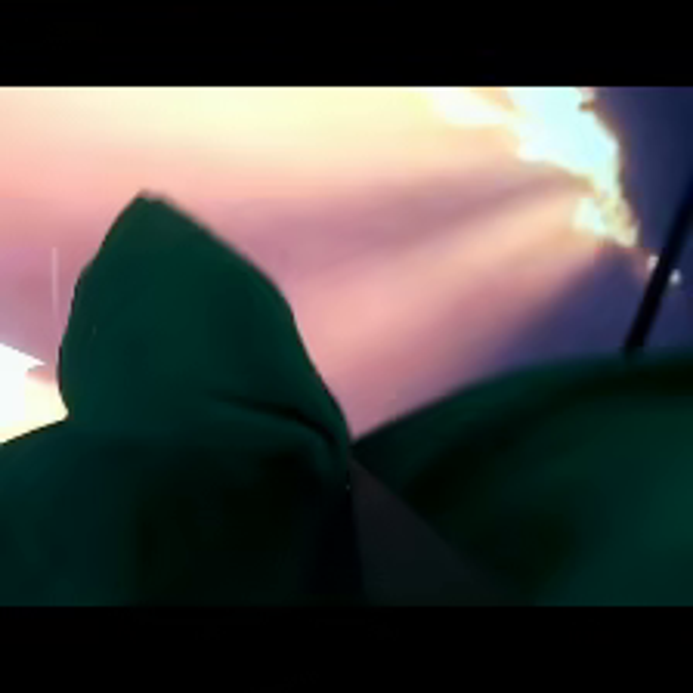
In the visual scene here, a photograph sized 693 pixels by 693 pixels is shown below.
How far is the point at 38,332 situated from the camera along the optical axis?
27.4 centimetres

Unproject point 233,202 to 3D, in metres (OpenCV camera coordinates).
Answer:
(-0.035, -0.062, 0.293)

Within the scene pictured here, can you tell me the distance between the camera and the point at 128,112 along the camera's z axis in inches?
10.82

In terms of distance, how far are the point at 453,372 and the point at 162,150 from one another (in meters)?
0.154

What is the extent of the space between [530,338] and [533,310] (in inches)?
0.50

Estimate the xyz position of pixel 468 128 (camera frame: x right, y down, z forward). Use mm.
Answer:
(62, -98, 316)

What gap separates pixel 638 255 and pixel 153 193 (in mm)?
225

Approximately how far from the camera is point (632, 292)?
1.157 feet

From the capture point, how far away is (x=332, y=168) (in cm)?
30.3

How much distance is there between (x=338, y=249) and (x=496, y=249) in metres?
0.073

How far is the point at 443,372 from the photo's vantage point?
0.328 m

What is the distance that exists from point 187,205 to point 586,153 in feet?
0.593

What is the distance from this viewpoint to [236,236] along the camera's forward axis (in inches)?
11.55

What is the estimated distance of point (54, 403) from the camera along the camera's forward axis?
0.279 m

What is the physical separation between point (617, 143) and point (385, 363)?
14.9cm

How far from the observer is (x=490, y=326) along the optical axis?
1.088 ft

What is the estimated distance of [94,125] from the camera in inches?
10.69

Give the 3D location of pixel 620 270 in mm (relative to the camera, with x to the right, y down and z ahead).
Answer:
(139, -41, 349)
